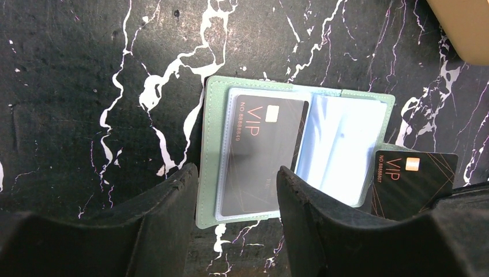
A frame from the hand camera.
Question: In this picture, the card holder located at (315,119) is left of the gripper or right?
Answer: right

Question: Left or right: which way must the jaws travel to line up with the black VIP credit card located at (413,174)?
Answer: right

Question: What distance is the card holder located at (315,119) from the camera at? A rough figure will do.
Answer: 18 cm

